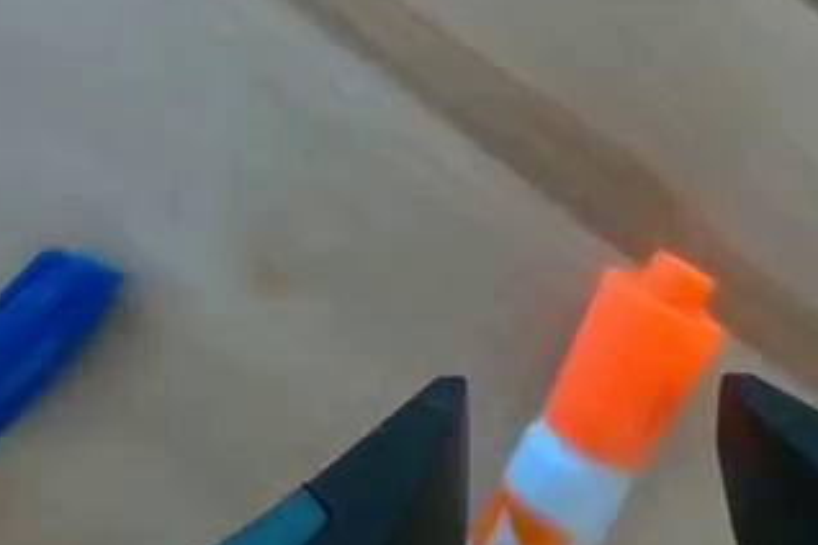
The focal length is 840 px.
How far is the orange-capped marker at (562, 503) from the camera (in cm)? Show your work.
True size ≈ 1.7 cm
Edge pixels: (504, 474), (609, 528)
Apparent size = √((609 − 504)² + (528 − 474)²) = 118 px
Depth = focal length × true size / apparent size = 840 × 1.7 / 118 = 12.1 cm
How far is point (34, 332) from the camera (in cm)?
12.5
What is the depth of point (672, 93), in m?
0.122
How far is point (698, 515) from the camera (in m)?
0.130
